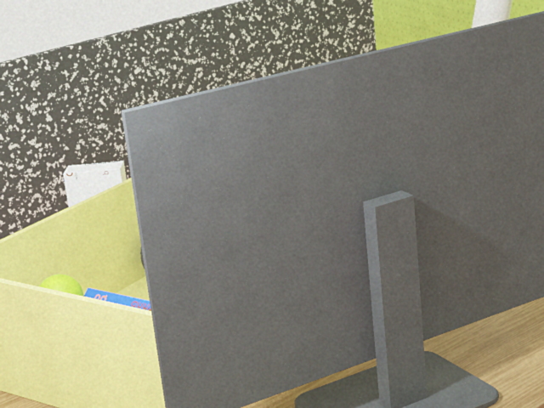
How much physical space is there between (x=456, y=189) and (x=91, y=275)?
0.66 m

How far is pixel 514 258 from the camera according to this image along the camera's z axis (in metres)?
1.61

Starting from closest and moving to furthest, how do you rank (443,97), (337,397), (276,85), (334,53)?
(276,85)
(443,97)
(337,397)
(334,53)

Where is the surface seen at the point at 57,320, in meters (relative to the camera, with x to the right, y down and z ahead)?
(-0.275, 0.150, 1.588)

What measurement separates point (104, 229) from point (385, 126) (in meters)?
0.65

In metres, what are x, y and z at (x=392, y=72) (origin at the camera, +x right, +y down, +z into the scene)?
(0.139, -0.152, 1.438)

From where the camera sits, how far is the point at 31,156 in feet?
7.79

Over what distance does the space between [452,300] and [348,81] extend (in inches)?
13.32

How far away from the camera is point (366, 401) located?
1.56 meters

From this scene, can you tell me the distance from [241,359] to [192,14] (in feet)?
4.17

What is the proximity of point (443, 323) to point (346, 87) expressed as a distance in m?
0.35

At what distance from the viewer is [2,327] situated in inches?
65.44

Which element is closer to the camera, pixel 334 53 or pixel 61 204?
pixel 61 204

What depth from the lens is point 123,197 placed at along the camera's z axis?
6.478ft

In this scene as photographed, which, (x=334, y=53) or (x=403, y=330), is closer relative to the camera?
(x=403, y=330)

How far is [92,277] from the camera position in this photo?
1.94m

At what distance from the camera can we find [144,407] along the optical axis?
5.068ft

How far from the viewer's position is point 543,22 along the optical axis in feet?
5.02

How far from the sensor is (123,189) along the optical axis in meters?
1.97

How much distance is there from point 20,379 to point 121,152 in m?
0.90

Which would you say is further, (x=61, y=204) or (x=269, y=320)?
(x=61, y=204)

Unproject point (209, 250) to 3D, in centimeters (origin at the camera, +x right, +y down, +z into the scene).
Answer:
(-6.9, 5.1, 137.5)

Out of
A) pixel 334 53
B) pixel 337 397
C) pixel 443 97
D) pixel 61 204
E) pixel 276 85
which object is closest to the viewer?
pixel 276 85
